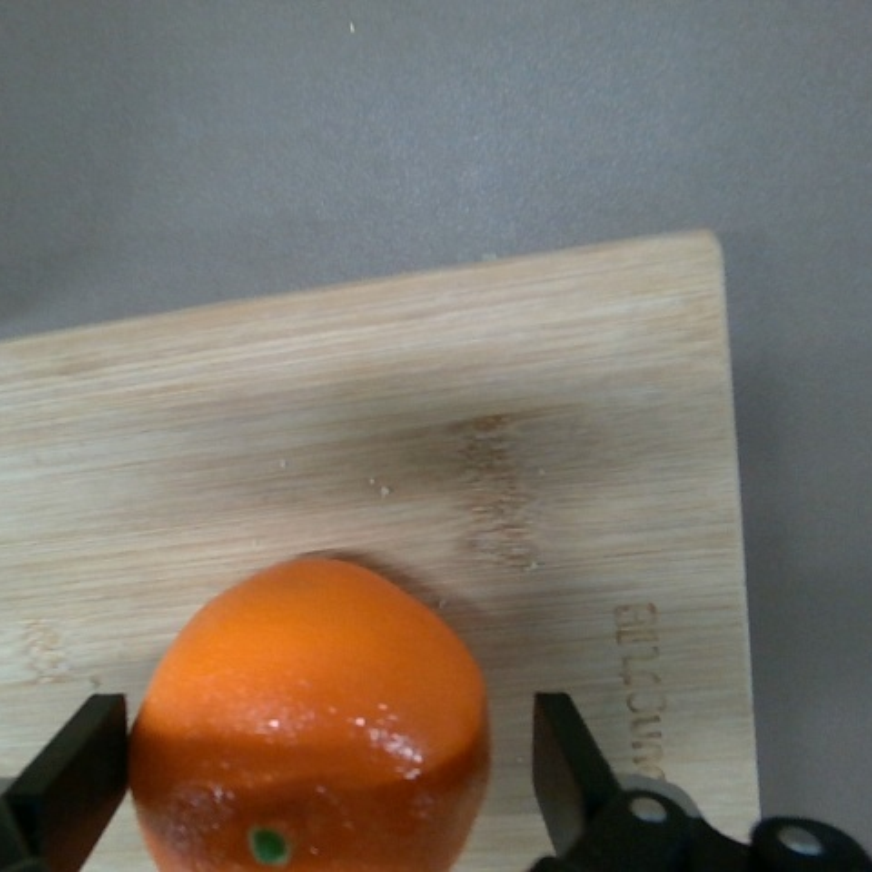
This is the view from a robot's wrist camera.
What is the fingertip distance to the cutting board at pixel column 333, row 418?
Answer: 6.8 cm
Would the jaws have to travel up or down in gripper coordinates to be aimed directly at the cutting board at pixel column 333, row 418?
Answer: up
